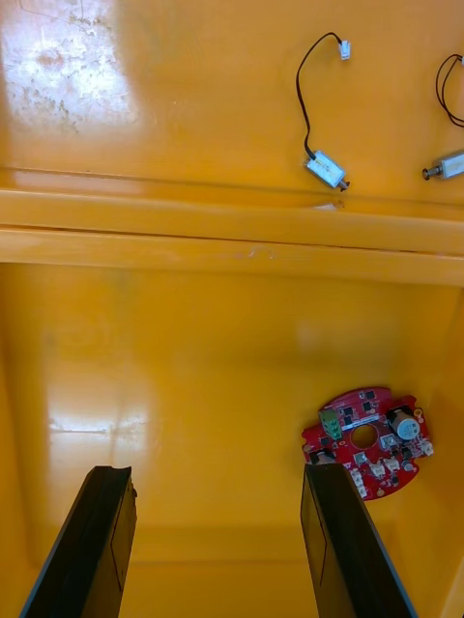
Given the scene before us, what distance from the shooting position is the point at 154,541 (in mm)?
310

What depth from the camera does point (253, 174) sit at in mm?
218

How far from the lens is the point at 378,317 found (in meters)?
0.255

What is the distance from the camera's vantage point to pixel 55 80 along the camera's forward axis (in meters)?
0.196

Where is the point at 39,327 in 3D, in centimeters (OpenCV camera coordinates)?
(-11.7, 1.8, 24.2)

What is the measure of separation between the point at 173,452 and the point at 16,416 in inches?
4.46

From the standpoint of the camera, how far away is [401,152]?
0.219 meters

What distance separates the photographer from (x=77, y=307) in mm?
238

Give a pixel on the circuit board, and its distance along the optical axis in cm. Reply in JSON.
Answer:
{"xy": [367, 454], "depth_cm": 27.6}

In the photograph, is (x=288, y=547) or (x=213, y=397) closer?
(x=213, y=397)

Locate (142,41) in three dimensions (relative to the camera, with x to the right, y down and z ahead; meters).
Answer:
(-0.041, -0.133, 0.192)

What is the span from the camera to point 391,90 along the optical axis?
20.8 cm

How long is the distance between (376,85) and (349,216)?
9.6 cm

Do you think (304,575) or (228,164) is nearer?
(228,164)

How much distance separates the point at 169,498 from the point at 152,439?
5.8 cm

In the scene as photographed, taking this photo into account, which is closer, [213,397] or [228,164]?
[228,164]

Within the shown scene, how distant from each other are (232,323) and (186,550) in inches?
8.26

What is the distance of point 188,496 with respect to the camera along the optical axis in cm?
29.6
